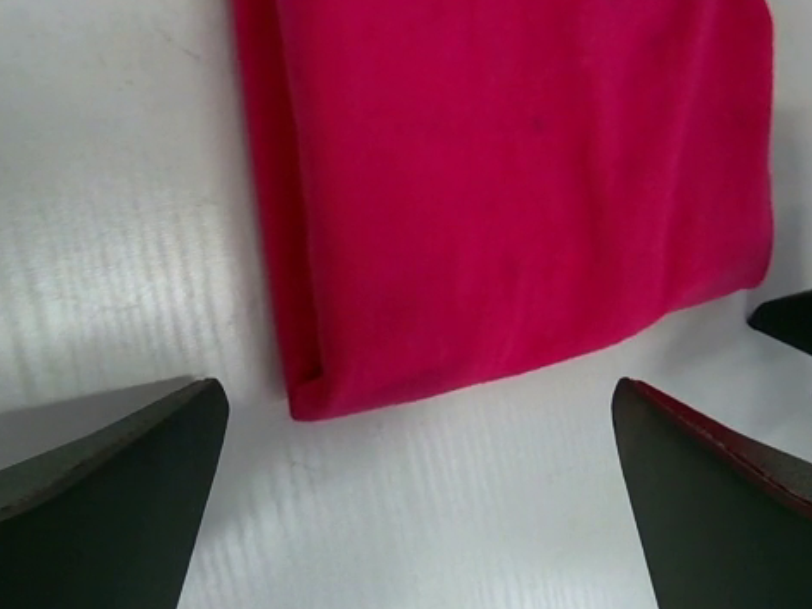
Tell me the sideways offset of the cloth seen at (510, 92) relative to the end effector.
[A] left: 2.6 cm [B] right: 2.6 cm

B

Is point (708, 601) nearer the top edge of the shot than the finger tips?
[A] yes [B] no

B

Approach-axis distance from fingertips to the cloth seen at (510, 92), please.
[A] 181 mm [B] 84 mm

B

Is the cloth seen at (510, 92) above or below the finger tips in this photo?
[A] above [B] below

A

